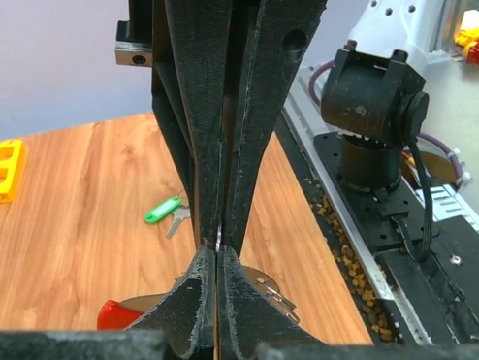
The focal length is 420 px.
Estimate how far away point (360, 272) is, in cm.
40.3
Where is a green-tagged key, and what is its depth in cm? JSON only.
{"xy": [170, 205], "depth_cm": 47.9}
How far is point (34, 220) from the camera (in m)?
0.497
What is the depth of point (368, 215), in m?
0.426
